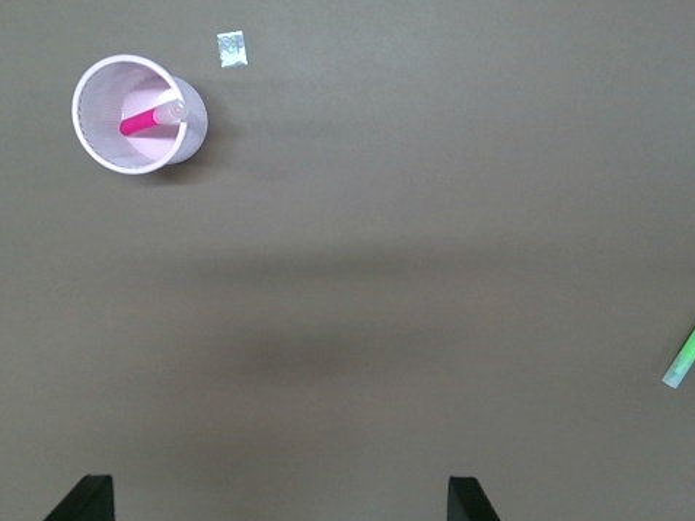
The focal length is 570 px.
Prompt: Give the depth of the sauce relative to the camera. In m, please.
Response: not in frame

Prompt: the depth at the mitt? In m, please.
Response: no mitt visible

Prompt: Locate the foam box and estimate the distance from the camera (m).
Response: not in view

